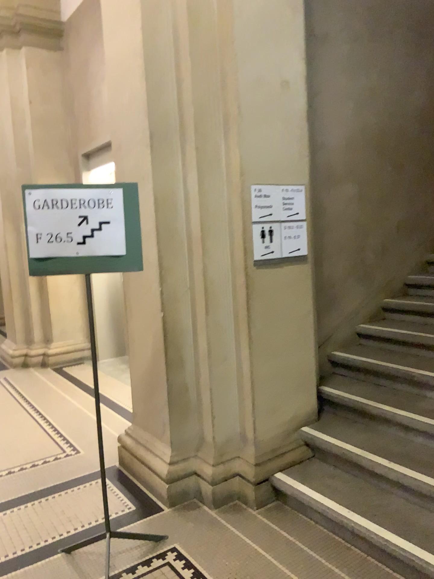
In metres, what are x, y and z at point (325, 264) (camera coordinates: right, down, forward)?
(0.79, -0.17, 3.56)

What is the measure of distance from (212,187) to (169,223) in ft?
1.06

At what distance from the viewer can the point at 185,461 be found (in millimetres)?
2936

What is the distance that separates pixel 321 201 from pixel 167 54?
4.76 feet

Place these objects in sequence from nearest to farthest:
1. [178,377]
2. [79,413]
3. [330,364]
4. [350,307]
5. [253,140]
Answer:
[253,140]
[178,377]
[330,364]
[350,307]
[79,413]

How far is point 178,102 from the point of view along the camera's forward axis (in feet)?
8.91

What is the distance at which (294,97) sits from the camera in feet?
9.30

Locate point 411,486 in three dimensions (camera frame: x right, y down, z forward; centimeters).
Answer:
(97, 99, 242)

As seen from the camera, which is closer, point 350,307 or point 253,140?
point 253,140

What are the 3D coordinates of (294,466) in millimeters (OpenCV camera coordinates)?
(450, 1054, 2863)

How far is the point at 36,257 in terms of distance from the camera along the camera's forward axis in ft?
7.03

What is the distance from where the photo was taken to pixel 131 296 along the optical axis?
3082 millimetres

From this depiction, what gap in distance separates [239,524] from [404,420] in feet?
3.63

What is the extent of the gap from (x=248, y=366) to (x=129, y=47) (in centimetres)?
200

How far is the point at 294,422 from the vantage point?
3004 millimetres

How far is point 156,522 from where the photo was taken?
8.68 ft

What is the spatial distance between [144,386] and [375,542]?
59.6 inches

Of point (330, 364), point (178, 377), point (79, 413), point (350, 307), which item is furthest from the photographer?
point (79, 413)

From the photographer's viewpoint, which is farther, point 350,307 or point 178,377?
point 350,307

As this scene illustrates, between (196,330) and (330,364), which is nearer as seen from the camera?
(196,330)

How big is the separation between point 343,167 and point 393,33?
123cm

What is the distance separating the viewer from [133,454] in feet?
10.4

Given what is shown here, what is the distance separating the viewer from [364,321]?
12.6 ft
